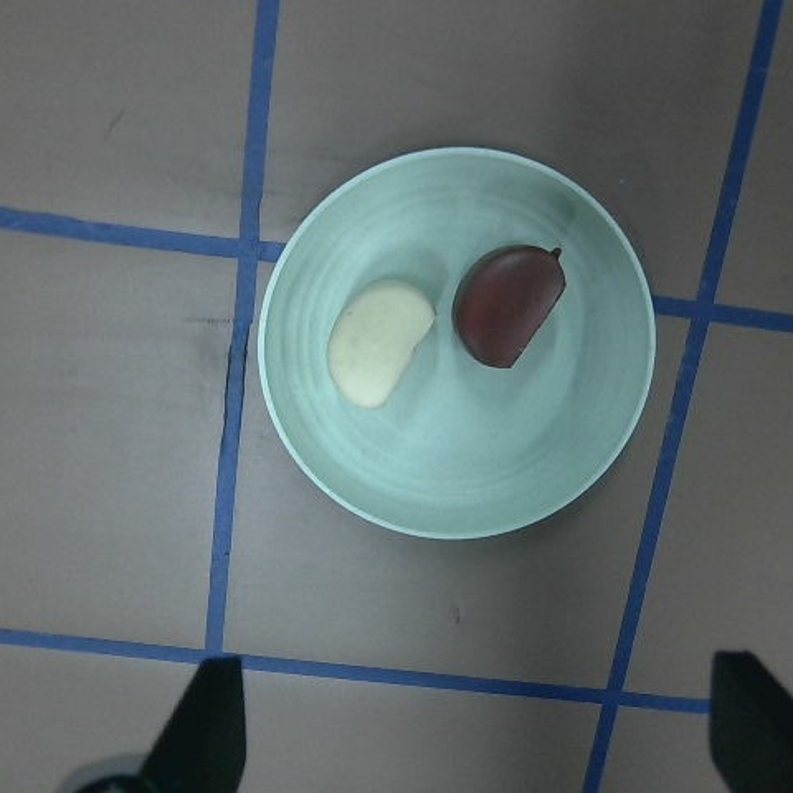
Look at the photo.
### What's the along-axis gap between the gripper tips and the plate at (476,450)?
About 10.3 in.

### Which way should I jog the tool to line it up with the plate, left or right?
Going by the photo, right.

